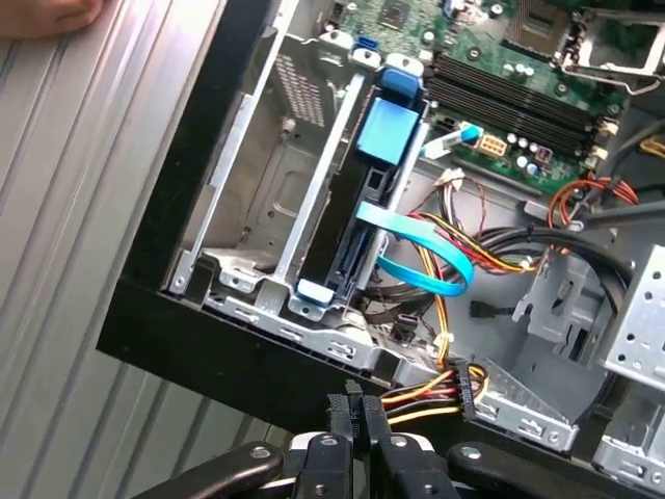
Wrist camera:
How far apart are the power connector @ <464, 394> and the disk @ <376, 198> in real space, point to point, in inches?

3.7 inches

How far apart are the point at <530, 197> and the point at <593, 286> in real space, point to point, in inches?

3.4 inches

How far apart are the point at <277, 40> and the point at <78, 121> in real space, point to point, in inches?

10.4 inches

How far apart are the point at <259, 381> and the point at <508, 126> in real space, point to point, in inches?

10.6 inches

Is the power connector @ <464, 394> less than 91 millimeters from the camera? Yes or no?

no

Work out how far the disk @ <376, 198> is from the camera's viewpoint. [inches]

7.7 inches

